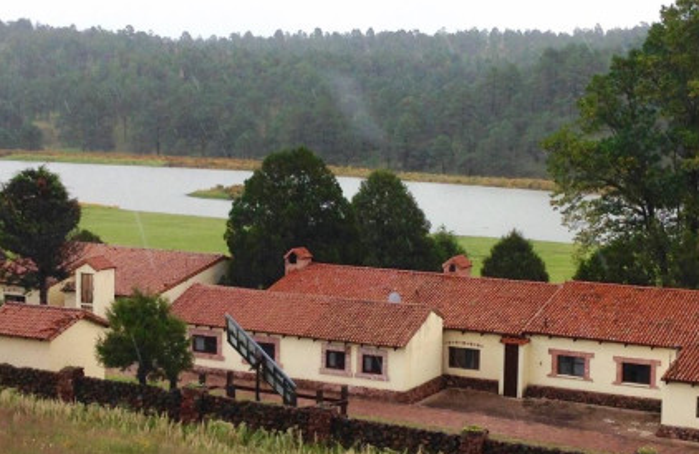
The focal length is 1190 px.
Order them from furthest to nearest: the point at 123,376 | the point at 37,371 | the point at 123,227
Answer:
the point at 123,227 → the point at 123,376 → the point at 37,371

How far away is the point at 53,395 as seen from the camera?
30645 millimetres

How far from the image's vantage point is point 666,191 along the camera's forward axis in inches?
1866

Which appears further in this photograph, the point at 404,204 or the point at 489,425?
the point at 404,204

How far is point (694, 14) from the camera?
46.9 meters

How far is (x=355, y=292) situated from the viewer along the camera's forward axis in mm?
42345

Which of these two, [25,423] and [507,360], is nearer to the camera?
[25,423]

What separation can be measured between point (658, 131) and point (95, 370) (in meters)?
25.6

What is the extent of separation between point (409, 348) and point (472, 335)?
286 centimetres

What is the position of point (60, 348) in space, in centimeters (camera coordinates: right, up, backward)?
(-847, -357, -3470)

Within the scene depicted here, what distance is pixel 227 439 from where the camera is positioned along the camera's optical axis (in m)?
26.9

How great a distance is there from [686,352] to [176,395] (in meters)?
14.5

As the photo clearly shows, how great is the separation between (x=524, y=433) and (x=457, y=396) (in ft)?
17.9

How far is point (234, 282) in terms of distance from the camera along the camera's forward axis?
46.7 meters

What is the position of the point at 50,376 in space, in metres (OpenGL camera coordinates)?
(-7.77, -3.90, -30.72)

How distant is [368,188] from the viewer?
172ft

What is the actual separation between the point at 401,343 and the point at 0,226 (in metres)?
17.8

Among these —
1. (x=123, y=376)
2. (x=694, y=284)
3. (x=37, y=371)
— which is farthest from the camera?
(x=694, y=284)

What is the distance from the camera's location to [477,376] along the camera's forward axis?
124 ft

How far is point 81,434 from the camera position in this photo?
23.8 metres

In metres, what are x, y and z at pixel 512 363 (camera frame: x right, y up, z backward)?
(5.13, -4.29, -37.11)

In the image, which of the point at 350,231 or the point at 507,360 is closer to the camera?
the point at 507,360

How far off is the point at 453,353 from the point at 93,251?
660 inches
